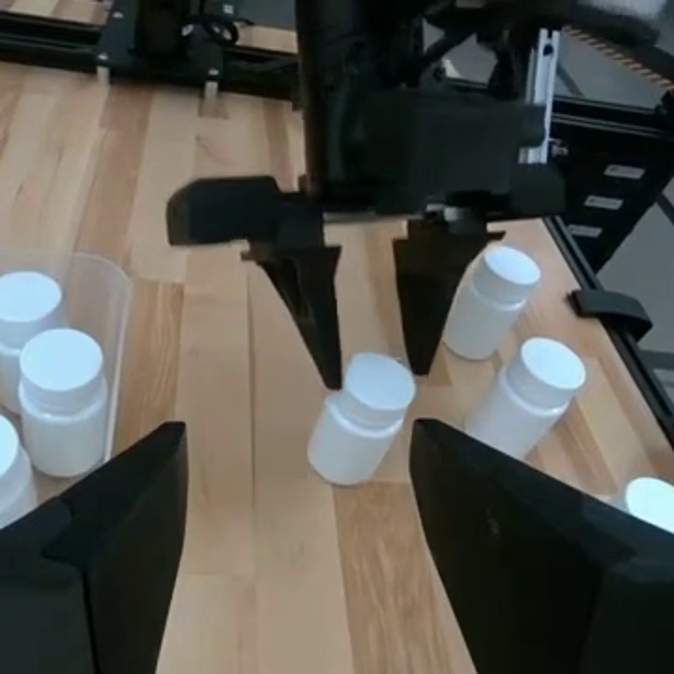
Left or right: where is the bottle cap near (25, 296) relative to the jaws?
Left, I think.
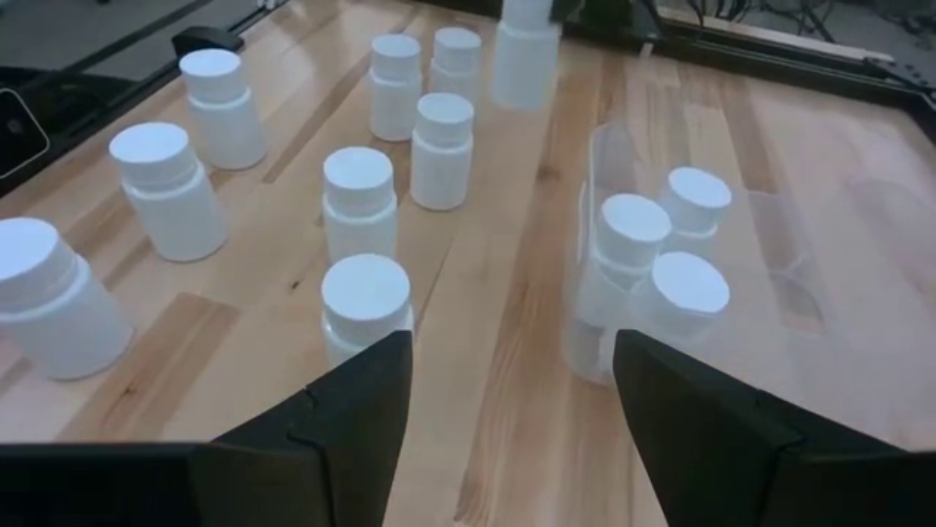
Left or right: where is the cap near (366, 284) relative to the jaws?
Left, I think.
